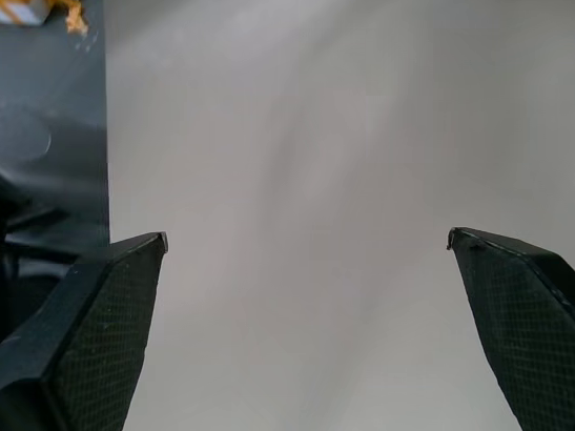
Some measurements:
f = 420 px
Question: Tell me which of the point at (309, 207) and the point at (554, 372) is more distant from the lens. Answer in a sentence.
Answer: That's the point at (309, 207).

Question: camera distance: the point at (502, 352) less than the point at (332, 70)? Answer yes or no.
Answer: yes

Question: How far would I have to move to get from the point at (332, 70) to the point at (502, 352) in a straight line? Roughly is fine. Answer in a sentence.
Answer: I'd say 16 centimeters.

